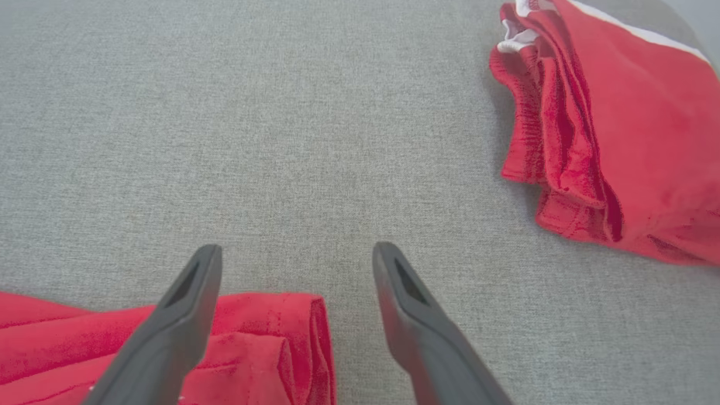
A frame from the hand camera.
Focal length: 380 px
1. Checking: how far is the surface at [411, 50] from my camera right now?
291 millimetres.
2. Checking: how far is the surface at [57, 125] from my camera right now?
228 millimetres.
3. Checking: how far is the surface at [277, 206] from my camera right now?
211 millimetres.
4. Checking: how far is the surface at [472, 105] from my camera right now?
266 millimetres.
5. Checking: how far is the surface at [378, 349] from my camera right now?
178 millimetres.
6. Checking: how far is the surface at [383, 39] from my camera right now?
297 millimetres.
